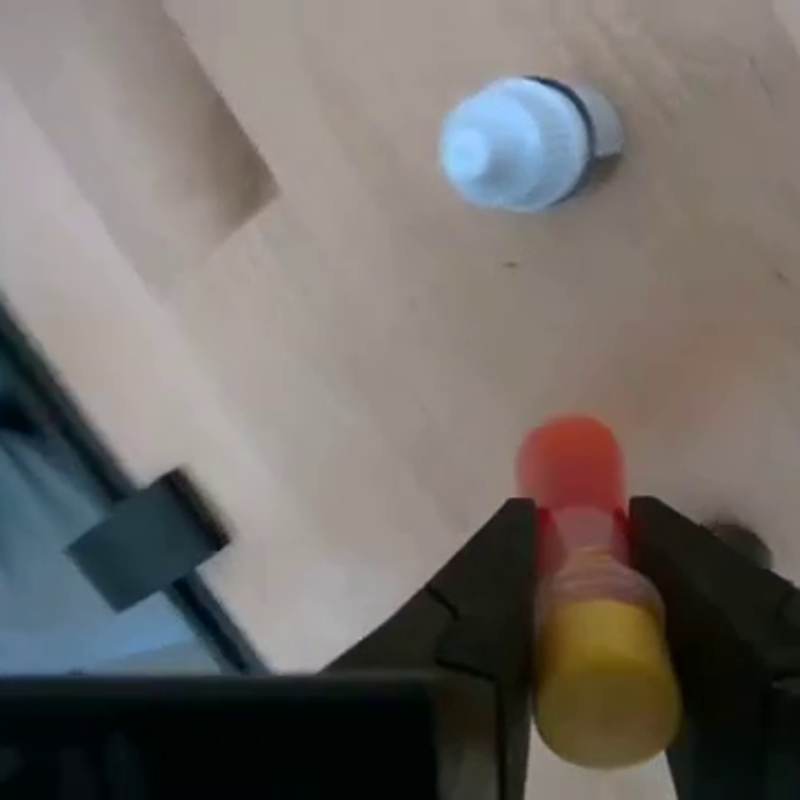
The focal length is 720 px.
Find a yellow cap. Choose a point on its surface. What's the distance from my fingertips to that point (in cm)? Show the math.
Where the fingertips would meet: pixel (578, 528), depth ≈ 10.9 cm
Yellow cap: pixel (605, 681), depth ≈ 7.5 cm
Ahead = object depth − fingertip depth = 7.5 − 10.9 = -3.4 cm
Right of the fingertips ≈ 0.0 cm
Down from the fingertips ≈ 1.0 cm
Distance = √(ahead² + right² + down²) = √((-3.4)² + 0.0² + 1.0²) = 3.5 cm
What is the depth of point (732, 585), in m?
0.07
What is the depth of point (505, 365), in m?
0.15
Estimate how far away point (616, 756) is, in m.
0.08
